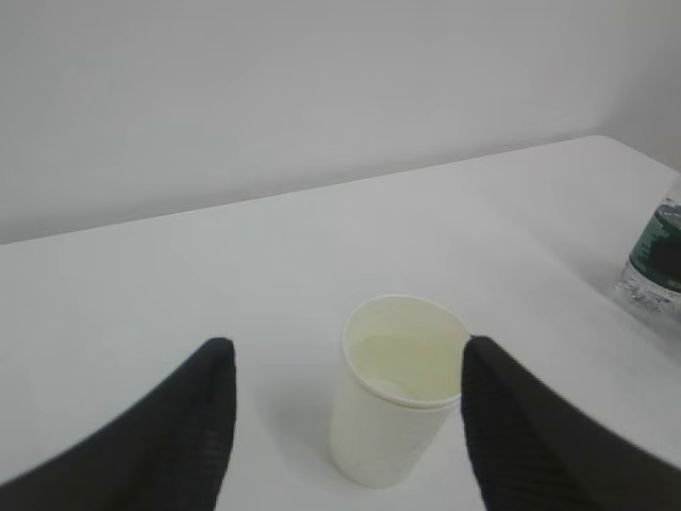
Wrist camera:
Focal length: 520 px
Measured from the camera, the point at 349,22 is 46.2 cm away.
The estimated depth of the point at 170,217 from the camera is 45.5 cm.
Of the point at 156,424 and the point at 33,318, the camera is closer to the point at 156,424.
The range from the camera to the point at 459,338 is 28.1 cm.
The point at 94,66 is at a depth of 36.9 cm.
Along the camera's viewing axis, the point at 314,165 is 54.7 cm out.
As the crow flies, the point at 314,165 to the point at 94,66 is 23.3 cm.
